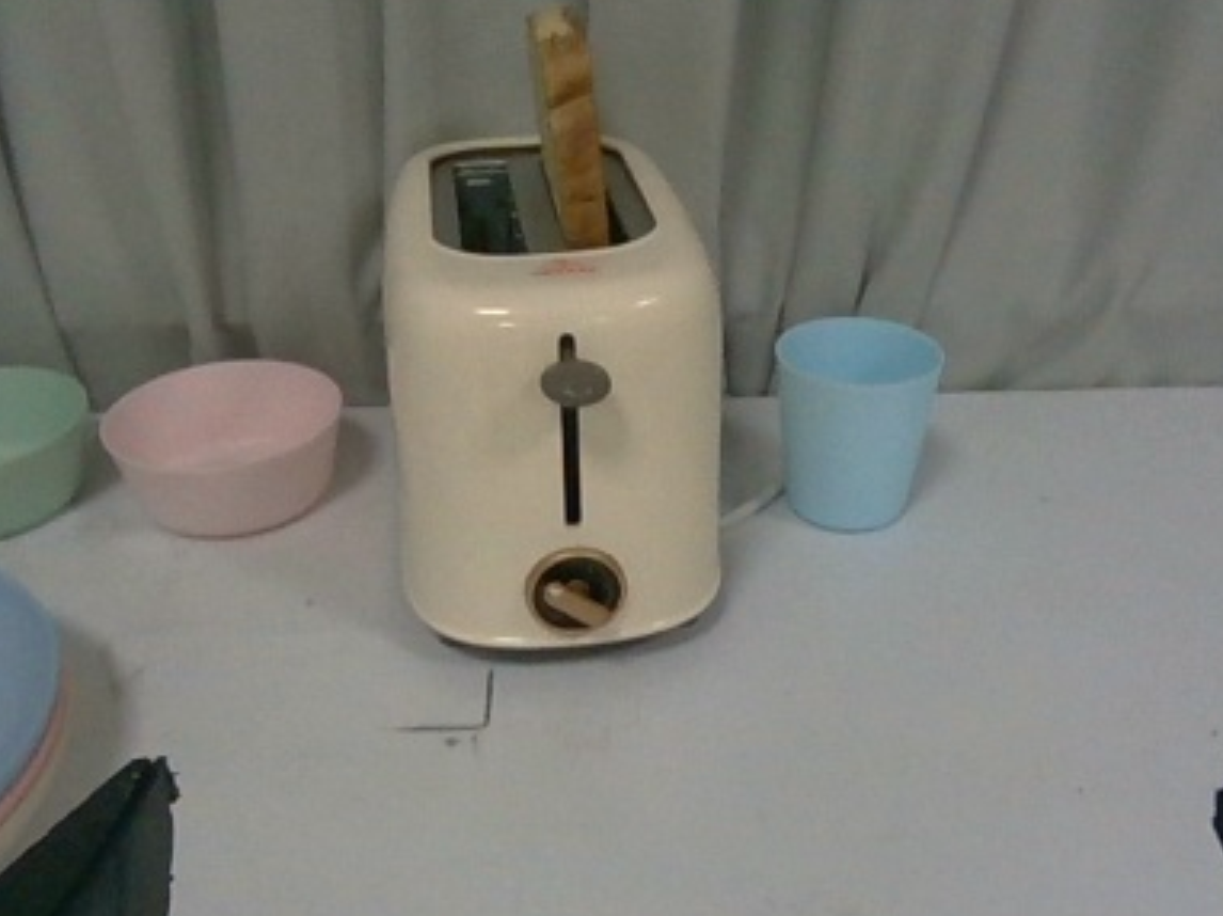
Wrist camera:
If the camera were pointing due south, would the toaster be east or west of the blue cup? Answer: East
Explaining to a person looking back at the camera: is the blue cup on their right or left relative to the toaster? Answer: Left
